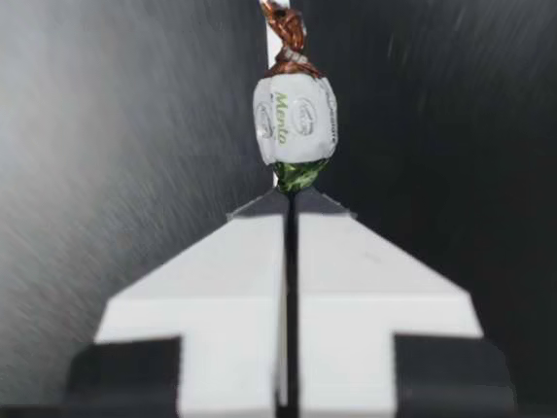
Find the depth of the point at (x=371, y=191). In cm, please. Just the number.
23.0

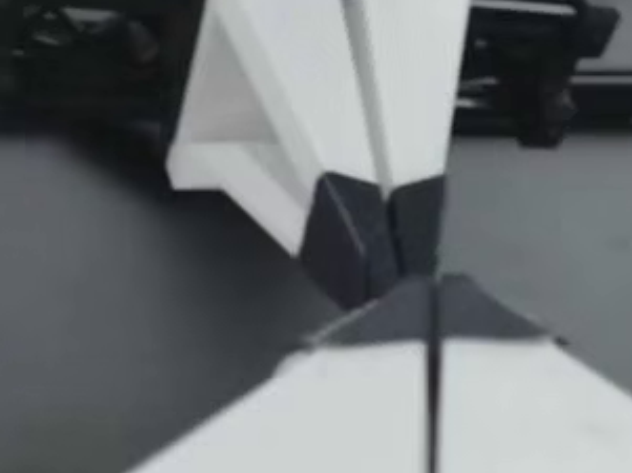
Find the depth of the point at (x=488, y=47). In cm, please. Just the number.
29.0

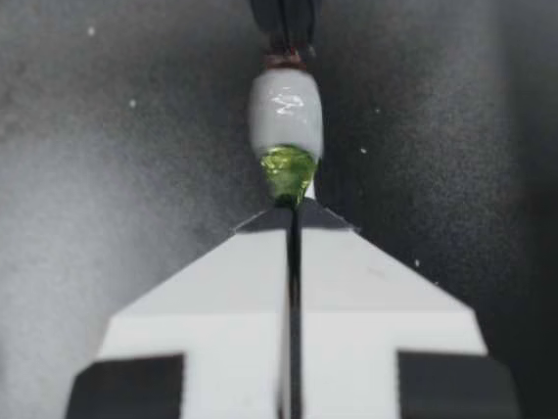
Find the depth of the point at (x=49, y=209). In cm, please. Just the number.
36.9

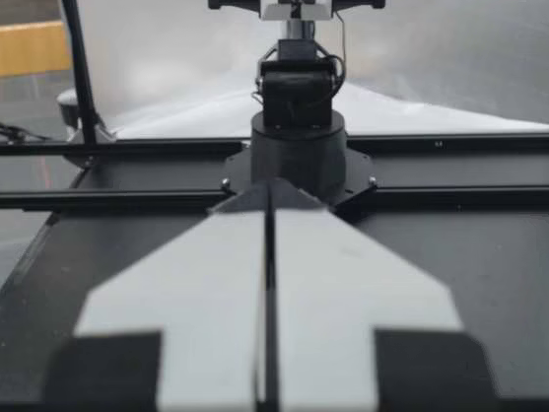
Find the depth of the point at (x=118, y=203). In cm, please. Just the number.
79.6

